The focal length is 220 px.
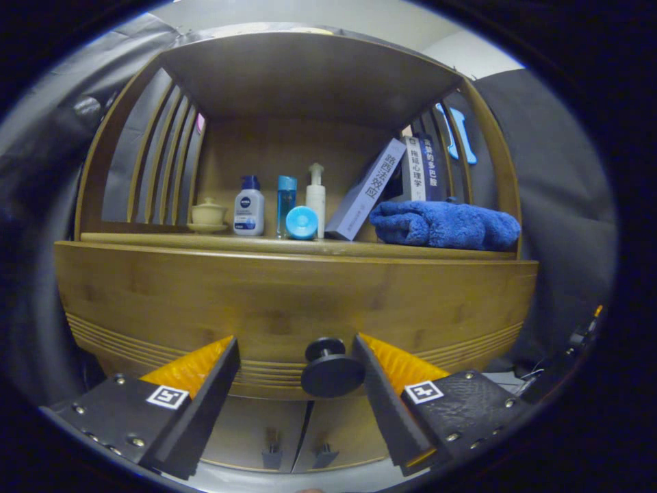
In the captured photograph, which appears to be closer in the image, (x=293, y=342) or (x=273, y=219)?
(x=293, y=342)

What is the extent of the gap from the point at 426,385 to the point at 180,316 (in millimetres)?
168

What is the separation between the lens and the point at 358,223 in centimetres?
38.4

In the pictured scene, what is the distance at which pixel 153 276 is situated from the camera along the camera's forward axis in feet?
0.423

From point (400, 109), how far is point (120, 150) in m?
0.769

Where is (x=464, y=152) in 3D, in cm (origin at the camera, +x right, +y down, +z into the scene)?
(26.2, -20.1, 32.6)

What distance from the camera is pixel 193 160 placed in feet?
1.449

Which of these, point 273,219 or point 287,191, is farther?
point 273,219

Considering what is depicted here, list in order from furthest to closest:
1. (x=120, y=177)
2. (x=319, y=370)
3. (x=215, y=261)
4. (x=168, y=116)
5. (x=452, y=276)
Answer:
(x=120, y=177) → (x=168, y=116) → (x=452, y=276) → (x=215, y=261) → (x=319, y=370)

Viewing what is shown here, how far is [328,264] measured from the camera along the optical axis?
0.153 metres

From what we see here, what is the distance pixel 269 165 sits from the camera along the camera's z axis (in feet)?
1.688

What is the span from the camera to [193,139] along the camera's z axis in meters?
0.428

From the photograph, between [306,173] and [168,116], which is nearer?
[168,116]

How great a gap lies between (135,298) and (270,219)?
40.9 centimetres

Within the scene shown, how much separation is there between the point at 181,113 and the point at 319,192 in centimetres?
38.0

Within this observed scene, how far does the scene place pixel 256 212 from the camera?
0.422m

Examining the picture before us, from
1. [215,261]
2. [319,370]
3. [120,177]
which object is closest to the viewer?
[319,370]

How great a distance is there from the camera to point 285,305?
0.489 feet

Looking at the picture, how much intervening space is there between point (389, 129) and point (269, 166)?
14.49 inches

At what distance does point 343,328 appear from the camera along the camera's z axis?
0.159m

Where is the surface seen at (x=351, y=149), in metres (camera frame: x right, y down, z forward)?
(0.071, -0.301, 0.557)

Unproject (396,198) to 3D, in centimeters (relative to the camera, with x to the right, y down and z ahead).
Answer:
(15.0, -11.9, 46.2)

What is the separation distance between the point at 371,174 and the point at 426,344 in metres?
0.329
